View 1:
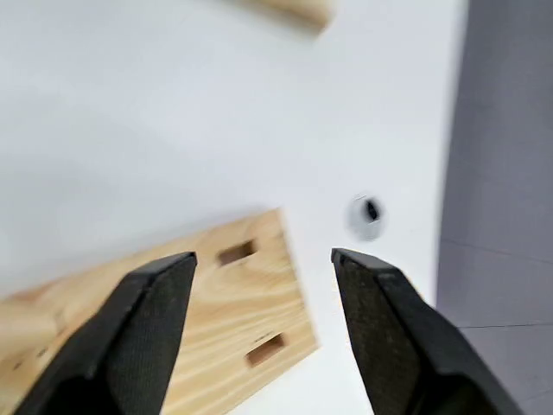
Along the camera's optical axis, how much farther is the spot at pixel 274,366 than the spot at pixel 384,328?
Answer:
12.7 cm
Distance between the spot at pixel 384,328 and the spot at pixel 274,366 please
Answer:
15.2 cm
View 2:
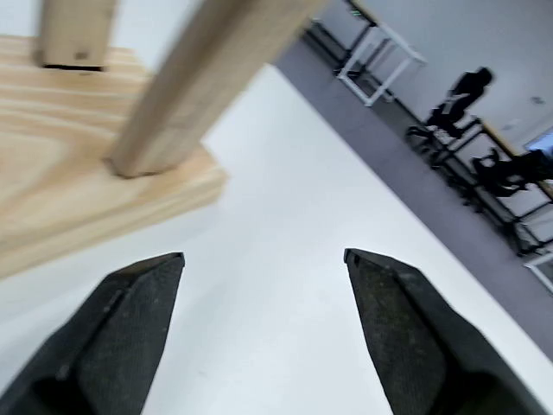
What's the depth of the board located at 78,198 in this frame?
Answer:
12.9 cm
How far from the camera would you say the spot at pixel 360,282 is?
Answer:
9.0 cm
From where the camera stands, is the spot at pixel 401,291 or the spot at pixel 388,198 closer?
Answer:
the spot at pixel 401,291
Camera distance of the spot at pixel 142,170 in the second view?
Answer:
14.6 cm
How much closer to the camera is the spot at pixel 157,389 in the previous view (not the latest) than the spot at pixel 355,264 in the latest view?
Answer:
2.2 cm
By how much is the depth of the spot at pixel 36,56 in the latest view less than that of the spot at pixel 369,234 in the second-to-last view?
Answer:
11.5 cm
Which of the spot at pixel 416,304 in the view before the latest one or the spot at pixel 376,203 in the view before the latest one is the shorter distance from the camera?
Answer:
the spot at pixel 416,304 in the view before the latest one
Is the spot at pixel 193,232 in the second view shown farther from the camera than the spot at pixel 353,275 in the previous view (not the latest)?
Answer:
yes
